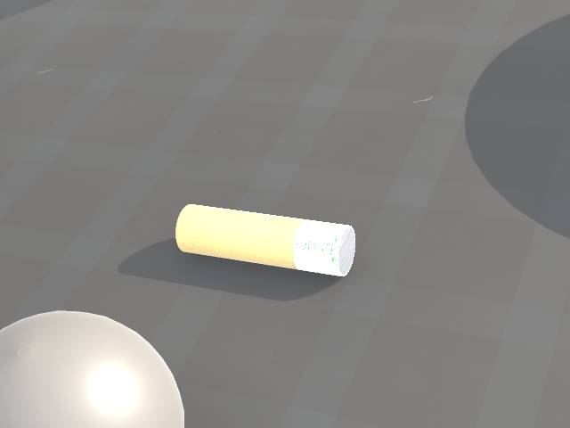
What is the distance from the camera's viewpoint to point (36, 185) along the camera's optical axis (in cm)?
42.2

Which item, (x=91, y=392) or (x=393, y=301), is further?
(x=393, y=301)

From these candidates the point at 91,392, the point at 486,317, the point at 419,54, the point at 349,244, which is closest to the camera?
the point at 91,392

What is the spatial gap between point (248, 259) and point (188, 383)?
0.054 metres

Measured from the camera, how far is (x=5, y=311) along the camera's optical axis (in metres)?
0.362

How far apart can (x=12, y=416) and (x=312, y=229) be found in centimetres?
13.5

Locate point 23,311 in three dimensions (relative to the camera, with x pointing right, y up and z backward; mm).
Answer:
(-98, -37, -360)

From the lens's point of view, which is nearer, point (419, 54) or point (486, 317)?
point (486, 317)

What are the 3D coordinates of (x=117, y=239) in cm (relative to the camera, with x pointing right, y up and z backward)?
(-6.7, -1.0, -38.3)

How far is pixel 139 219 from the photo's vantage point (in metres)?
0.390

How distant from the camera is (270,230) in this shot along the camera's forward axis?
0.343 meters

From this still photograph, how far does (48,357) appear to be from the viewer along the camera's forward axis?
245mm

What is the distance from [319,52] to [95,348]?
0.825 ft

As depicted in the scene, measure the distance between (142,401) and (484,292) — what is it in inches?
5.18

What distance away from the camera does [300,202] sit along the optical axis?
380 millimetres

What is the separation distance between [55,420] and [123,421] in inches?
0.67

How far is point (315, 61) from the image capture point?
45.9 centimetres

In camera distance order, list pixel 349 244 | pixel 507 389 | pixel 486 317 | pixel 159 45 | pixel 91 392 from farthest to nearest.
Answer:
pixel 159 45 → pixel 349 244 → pixel 486 317 → pixel 507 389 → pixel 91 392

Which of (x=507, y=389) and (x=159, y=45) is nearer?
(x=507, y=389)

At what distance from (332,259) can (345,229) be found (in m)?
0.012

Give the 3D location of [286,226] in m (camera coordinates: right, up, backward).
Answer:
(0.000, -0.005, -0.342)

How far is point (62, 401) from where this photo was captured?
23.9cm

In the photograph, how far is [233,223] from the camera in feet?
1.146
